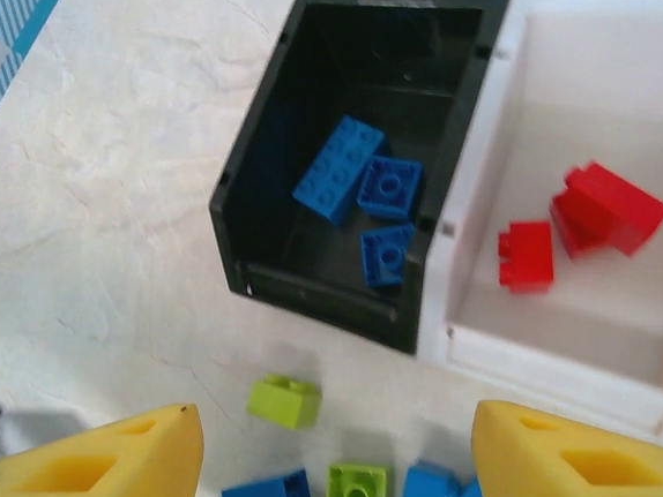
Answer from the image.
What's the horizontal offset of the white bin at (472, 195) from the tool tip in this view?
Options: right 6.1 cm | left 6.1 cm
right 6.1 cm

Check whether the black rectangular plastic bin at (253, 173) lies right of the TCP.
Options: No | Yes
No

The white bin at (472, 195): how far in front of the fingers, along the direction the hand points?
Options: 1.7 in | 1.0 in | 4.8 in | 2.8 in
4.8 in

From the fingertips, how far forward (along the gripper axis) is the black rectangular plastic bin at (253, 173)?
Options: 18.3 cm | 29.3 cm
18.3 cm

